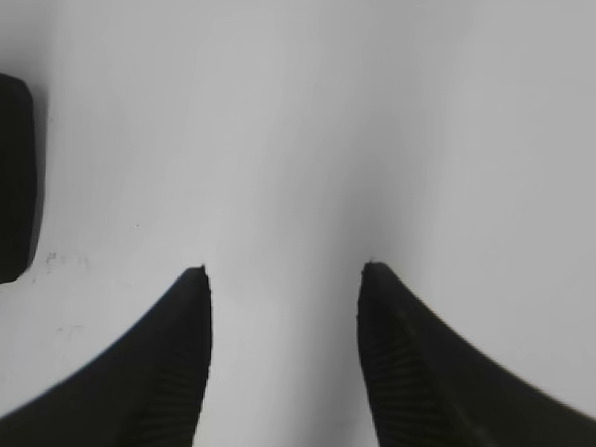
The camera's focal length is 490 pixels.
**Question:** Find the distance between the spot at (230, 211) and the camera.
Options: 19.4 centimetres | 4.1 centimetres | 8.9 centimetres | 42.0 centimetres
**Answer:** 42.0 centimetres

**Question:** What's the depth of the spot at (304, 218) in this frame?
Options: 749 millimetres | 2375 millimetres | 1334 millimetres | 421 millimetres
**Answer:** 421 millimetres

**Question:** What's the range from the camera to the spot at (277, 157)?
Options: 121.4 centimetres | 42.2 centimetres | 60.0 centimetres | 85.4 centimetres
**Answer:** 42.2 centimetres

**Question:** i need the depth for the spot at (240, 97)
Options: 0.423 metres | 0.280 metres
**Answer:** 0.423 metres

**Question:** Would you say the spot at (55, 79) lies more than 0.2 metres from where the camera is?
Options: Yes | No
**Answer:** Yes

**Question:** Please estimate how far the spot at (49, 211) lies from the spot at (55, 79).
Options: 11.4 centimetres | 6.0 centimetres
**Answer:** 11.4 centimetres

